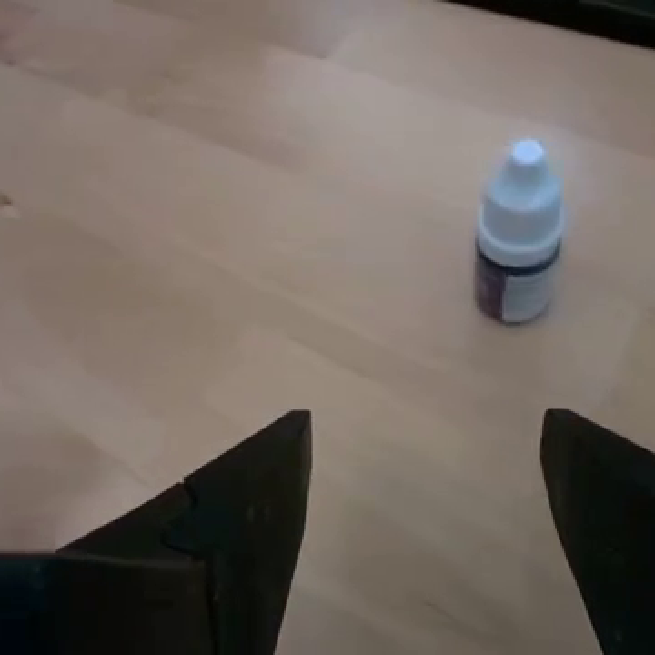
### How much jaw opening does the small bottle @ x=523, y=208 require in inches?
About 0.7 in, judging by the image.

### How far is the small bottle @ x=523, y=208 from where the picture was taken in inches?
Roughly 4.5 in from the viewpoint.

